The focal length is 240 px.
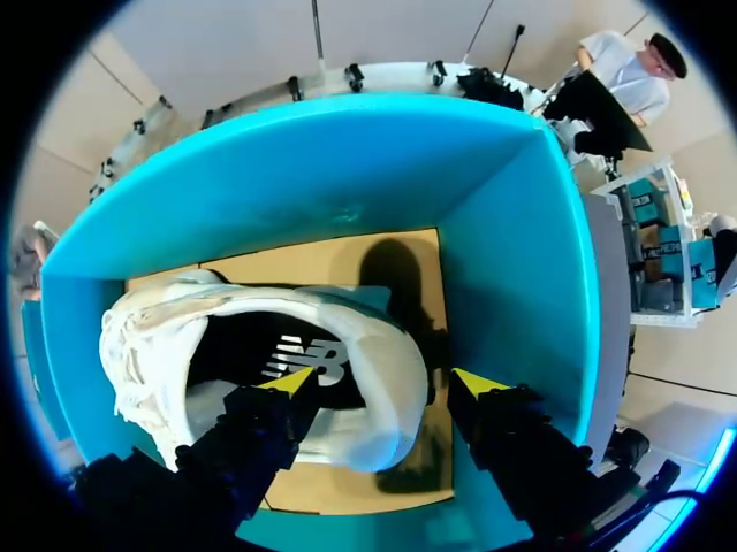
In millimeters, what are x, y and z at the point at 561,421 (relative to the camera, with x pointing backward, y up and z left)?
(-61, -52, -66)

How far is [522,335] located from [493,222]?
0.175 ft

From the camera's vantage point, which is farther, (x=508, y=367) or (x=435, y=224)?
(x=435, y=224)

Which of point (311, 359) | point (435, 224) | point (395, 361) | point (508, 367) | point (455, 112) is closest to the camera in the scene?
point (455, 112)

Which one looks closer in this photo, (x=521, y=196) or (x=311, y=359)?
(x=521, y=196)

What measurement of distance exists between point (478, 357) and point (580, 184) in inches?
67.71

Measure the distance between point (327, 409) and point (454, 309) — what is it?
11.1 centimetres

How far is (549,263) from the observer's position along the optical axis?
70mm

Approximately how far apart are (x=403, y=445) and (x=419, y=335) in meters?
0.13

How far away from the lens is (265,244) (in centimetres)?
16.1

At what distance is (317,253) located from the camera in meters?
0.18

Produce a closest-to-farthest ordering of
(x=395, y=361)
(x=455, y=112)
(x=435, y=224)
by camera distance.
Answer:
(x=455, y=112)
(x=395, y=361)
(x=435, y=224)

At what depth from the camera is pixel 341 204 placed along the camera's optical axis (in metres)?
0.12

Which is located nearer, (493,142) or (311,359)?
(493,142)

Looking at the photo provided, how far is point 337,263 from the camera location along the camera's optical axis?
0.18m

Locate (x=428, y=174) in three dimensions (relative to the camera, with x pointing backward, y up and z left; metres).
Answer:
(-0.094, 0.046, -0.018)

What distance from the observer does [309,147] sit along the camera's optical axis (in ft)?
0.21

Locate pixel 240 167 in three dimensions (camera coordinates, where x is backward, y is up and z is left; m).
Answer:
(-0.064, 0.039, 0.049)

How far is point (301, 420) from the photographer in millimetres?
80

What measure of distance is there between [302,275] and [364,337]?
11.5 centimetres

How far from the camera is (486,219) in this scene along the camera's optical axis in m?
0.11

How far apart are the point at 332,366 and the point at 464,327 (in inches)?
3.53

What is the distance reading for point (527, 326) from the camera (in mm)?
87
